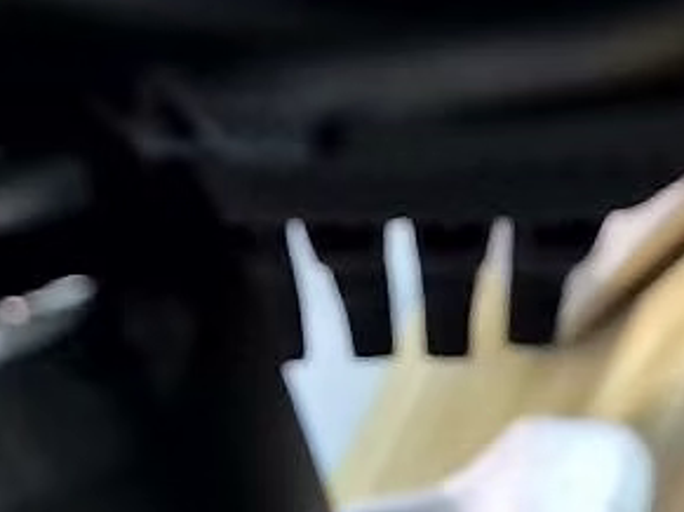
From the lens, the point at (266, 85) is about 2.1 inches away.
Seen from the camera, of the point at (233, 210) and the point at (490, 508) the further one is the point at (490, 508).
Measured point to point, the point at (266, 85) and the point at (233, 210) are 0.5 inches apart.
